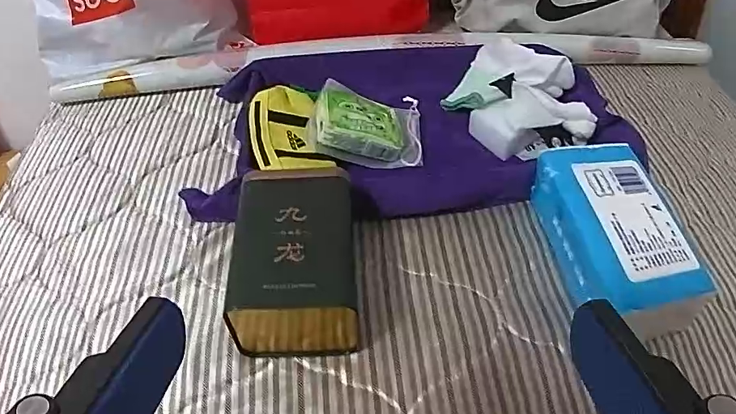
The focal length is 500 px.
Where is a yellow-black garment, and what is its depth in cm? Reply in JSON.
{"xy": [278, 130], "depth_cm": 43.0}
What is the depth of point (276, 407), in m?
0.285
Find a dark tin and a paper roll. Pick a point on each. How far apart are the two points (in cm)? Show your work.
Dark tin: pixel (294, 259), depth ≈ 29.7 cm
Paper roll: pixel (630, 49), depth ≈ 58.2 cm
Offset in the image plane ≈ 43.6 cm
Depth offset = 58.2 − 29.7 = 28.5 cm
Straight-line distance = √(offset in the image plane² + depth offset²) = √(43.6² + 28.5²) = 52.1 cm
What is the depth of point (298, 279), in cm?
28.6
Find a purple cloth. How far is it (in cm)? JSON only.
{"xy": [452, 170], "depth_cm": 39.6}
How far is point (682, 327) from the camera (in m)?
0.306
